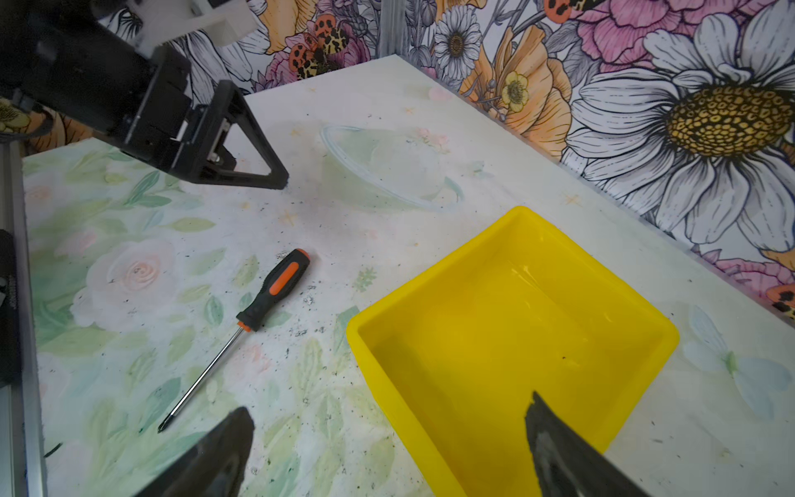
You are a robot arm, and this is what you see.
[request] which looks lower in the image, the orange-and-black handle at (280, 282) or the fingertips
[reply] the fingertips
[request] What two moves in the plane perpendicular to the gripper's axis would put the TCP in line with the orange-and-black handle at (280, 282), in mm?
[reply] 114 mm left / 65 mm down
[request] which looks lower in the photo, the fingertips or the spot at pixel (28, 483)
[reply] the spot at pixel (28, 483)
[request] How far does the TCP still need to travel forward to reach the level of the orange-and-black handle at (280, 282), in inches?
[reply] about 7.7 in
